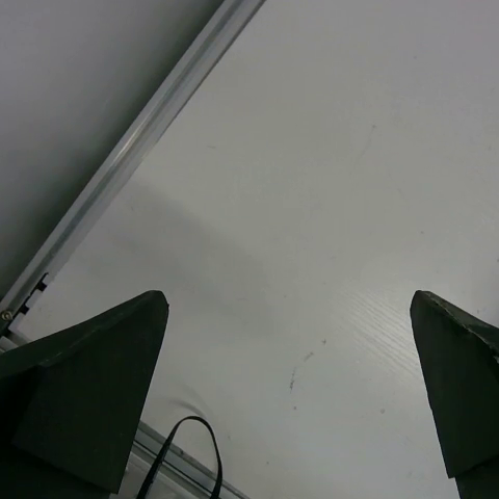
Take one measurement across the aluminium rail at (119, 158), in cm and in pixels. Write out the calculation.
Physical size ~ 3.1 cm
Edges: (111, 152), (134, 169)
Size in the image = sqrt((134 - 111)**2 + (169 - 152)**2) = 29 px
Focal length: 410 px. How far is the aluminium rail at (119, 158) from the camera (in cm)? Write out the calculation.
Depth = focal length * physical size / size in the image = 410 * 3.1 / 29 = 43.8 cm
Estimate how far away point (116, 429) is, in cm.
11.1
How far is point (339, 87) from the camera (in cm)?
43.6
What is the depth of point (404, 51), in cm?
44.3
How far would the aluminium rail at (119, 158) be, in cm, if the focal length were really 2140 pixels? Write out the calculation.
Depth = focal length * physical size / size in the image = 2140 * 3.1 / 29 = 228.8 cm
